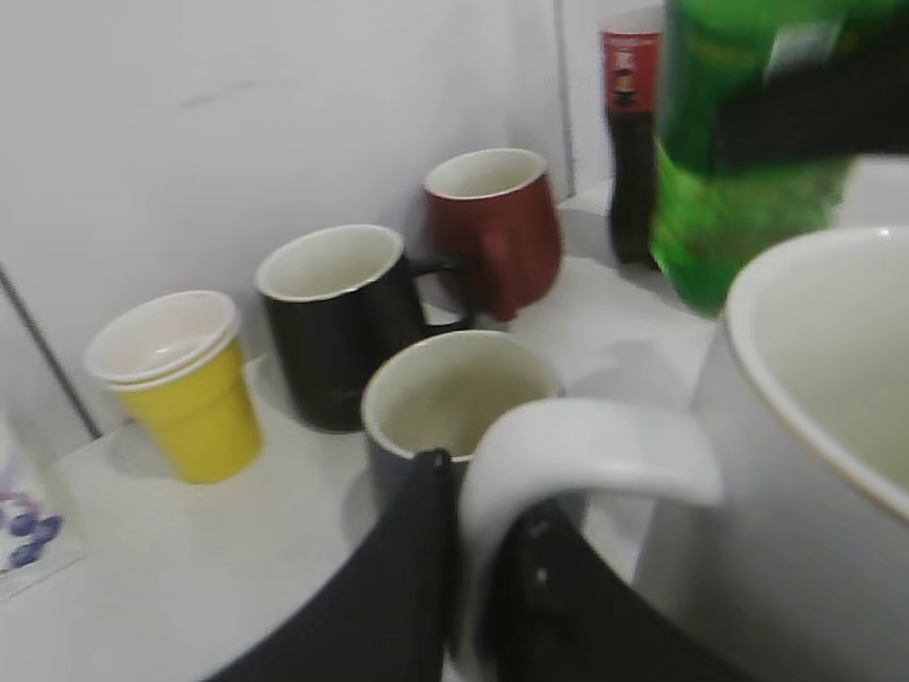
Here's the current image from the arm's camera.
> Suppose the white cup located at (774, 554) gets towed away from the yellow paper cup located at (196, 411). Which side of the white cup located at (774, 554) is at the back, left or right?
Left.
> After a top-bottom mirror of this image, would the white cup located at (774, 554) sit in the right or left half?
Right.
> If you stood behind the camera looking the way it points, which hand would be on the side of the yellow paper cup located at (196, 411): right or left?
Left.
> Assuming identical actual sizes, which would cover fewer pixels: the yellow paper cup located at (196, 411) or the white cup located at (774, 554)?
The yellow paper cup.
